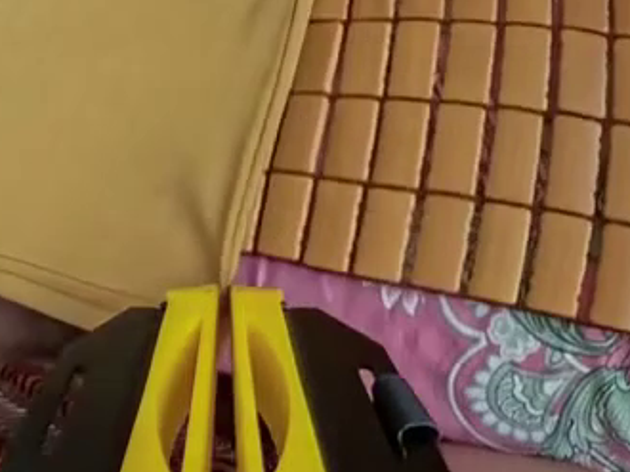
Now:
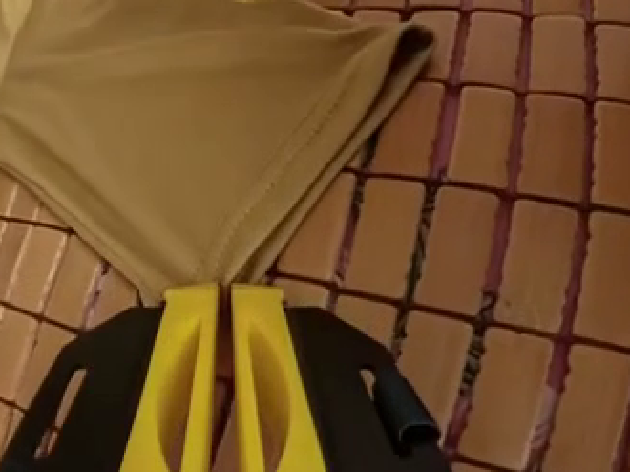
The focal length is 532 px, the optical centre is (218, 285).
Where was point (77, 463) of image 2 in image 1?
on the gripper
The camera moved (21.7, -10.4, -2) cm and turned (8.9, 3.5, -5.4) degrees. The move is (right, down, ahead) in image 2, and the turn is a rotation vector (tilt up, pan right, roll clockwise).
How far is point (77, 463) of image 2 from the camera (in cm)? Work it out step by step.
Match in image 1: it moves with the camera, so can't triangulate
Depth by eye ~ 7.6 cm
